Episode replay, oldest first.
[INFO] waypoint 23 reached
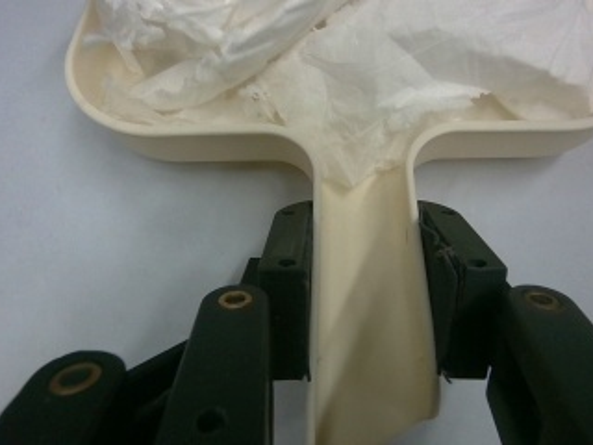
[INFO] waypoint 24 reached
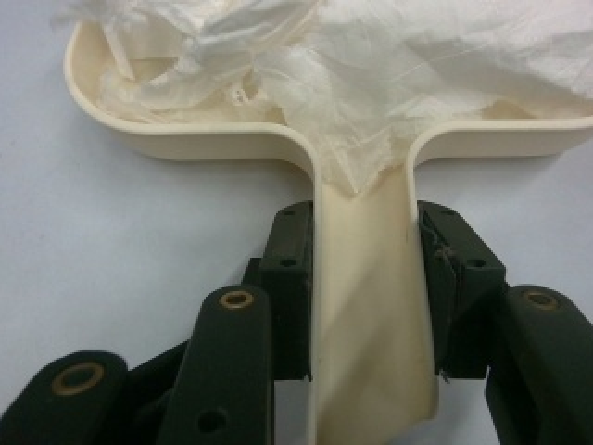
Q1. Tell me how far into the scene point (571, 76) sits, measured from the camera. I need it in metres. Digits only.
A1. 0.096

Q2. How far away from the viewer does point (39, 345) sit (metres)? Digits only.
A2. 0.124

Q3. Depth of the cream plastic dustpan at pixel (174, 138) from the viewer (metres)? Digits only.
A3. 0.100

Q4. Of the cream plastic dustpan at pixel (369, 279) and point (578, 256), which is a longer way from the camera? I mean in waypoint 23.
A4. point (578, 256)

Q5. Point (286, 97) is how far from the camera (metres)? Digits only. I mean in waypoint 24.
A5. 0.105

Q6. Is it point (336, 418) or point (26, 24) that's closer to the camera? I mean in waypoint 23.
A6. point (336, 418)

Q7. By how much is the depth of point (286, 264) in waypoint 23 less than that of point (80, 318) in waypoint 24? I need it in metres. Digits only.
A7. 0.051

